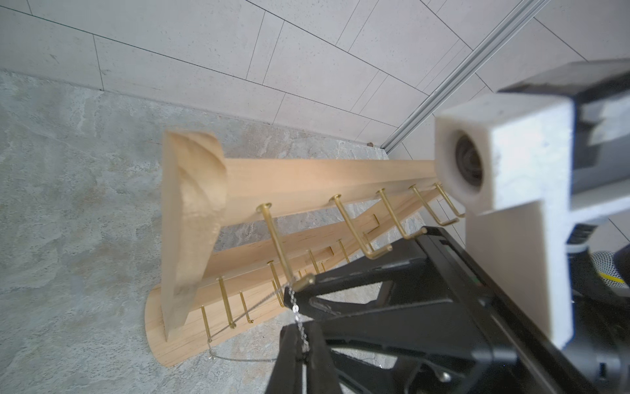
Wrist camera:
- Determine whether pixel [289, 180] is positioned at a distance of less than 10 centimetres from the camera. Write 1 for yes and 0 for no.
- 1
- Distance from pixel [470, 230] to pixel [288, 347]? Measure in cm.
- 10.0 centimetres.
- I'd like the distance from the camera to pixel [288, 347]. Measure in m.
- 0.078 metres.
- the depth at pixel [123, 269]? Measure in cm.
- 26.2 centimetres.
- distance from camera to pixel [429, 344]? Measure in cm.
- 7.9 centimetres.
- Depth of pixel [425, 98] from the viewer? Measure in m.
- 0.662 metres.
